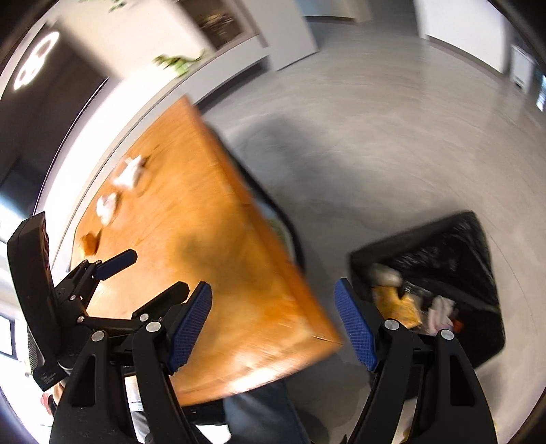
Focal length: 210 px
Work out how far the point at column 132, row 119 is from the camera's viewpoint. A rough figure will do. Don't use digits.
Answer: One thousand forty-nine millimetres
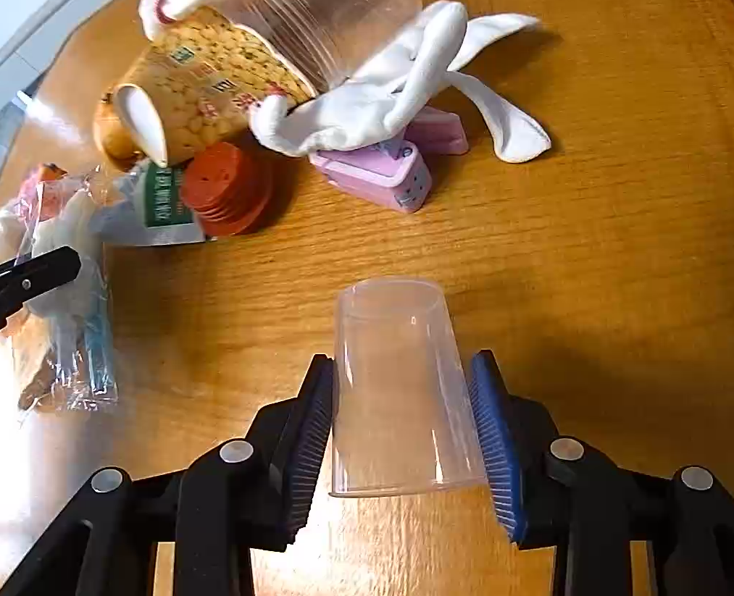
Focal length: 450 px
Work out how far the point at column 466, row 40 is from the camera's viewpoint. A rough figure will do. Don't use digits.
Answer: One hundred sixty millimetres
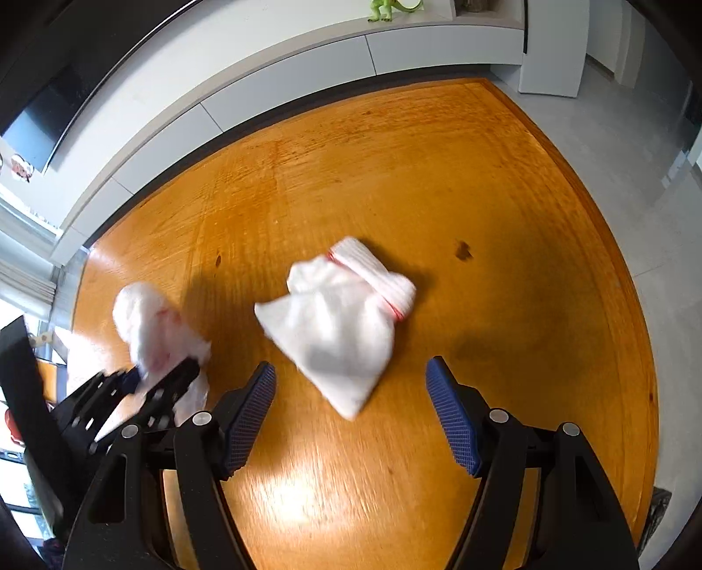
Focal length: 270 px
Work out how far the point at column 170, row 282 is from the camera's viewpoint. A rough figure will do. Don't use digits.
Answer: Two hundred eleven millimetres
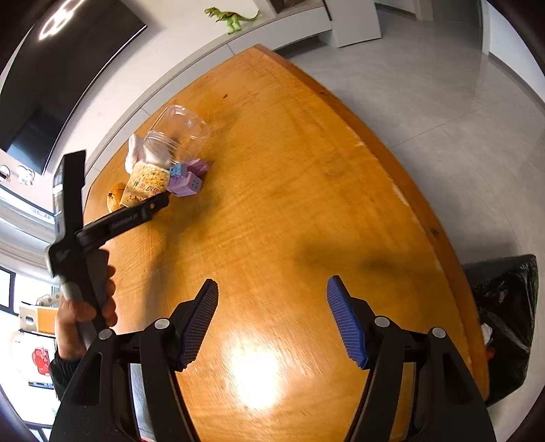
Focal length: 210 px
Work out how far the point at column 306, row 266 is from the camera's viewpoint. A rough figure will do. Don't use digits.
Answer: One hundred sixty-one millimetres
